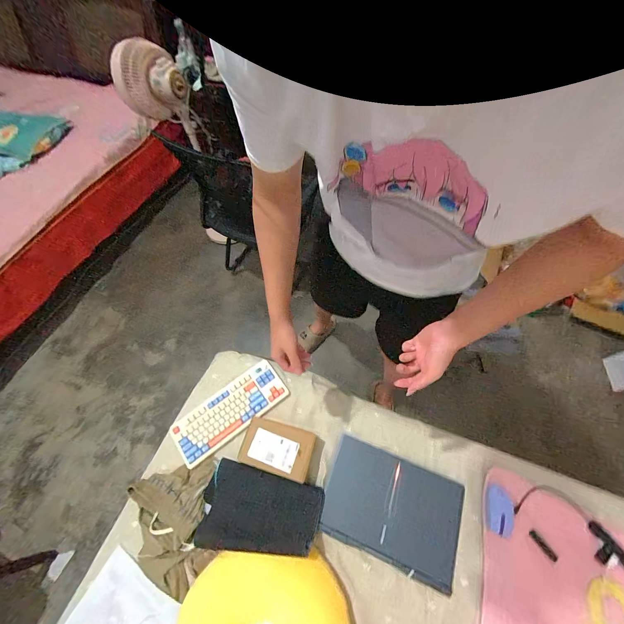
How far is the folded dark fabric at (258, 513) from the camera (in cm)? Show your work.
Edges: (203, 498), (318, 529)
Real size ~ 32.8 cm
Apparent size = sqrt((318 - 203)**2 + (529 - 498)**2) = 119 px
Focal length ~ 280 px
Distance from the camera = focal length * real size / apparent size = 280 * 32.8 / 119 = 77.2 cm
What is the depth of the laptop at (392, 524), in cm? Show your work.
Edges: (324, 485), (457, 544)
Real size ~ 40.9 cm
Apparent size = sqrt((457 - 324)**2 + (544 - 485)**2) = 145 px
Distance from the camera = focal length * real size / apparent size = 280 * 40.9 / 145 = 79.0 cm
